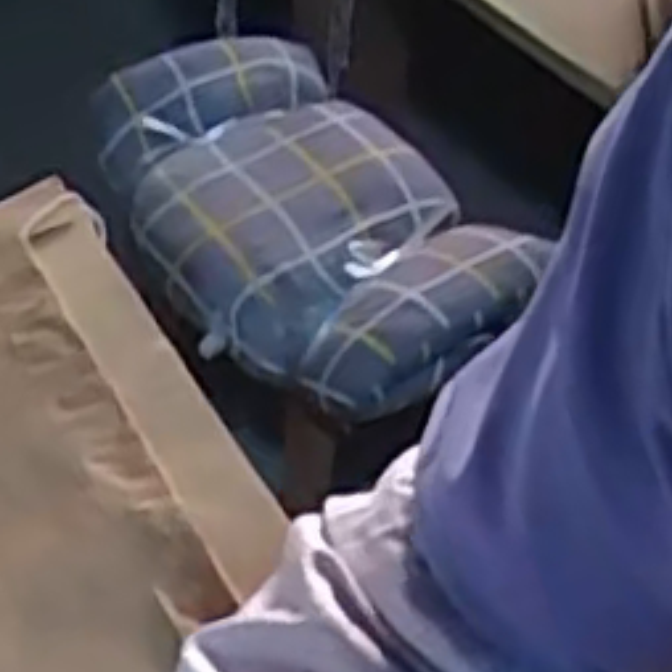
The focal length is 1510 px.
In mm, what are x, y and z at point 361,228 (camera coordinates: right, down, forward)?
(20, -87, 1238)

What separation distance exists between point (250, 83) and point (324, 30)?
0.734ft

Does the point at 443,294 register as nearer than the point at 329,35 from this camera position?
Yes

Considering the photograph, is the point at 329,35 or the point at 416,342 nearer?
the point at 416,342

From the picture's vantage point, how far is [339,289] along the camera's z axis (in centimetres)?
121.9

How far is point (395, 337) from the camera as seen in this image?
1159 mm

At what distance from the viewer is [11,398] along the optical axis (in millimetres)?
757

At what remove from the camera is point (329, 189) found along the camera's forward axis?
1.267 meters

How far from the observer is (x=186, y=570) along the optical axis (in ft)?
2.249

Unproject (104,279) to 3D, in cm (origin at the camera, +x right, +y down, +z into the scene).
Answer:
(-12.1, -3.0, 78.8)

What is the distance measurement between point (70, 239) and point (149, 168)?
0.501 meters

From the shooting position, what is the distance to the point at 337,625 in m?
0.387

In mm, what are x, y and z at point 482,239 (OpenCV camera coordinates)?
(118, -77, 1231)

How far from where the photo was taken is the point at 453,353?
1.168 meters

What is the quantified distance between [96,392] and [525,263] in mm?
552

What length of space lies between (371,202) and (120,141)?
0.782ft

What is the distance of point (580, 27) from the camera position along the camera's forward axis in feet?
4.725

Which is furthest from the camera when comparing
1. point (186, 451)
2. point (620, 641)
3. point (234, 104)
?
point (234, 104)

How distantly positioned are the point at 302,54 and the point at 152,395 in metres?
0.719

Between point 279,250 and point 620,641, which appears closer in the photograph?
point 620,641

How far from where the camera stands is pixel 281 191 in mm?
1270

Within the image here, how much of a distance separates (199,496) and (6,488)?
0.101 metres

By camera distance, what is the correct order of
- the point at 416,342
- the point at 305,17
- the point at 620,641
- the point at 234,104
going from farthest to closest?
the point at 305,17, the point at 234,104, the point at 416,342, the point at 620,641
